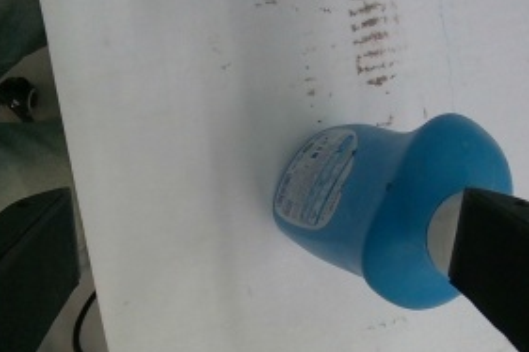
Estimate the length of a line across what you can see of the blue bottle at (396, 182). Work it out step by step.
Actual span ≈ 7.3 cm
Endpoints: (350, 272), (428, 122)
Span in the image = √((428 - 350)² + (272 - 122)²) = 169 px
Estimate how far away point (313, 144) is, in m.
0.28
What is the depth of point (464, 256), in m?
0.09
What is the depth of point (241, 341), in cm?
31.9
